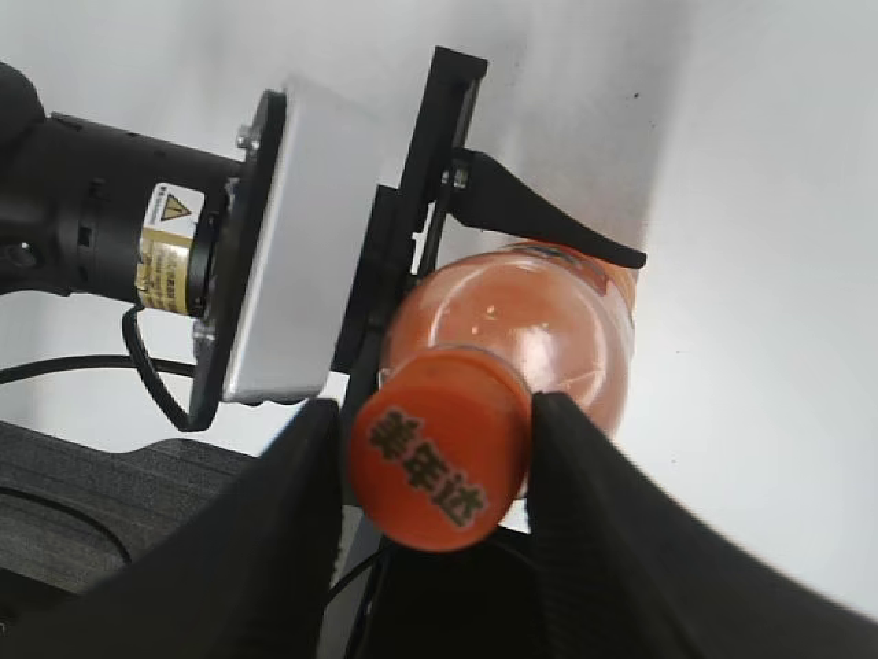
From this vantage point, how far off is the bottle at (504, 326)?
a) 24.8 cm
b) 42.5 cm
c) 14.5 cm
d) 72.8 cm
c

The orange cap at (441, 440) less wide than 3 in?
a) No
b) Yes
b

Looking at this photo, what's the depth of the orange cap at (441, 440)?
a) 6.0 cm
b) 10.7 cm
b

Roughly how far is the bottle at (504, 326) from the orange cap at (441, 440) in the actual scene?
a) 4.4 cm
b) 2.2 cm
a

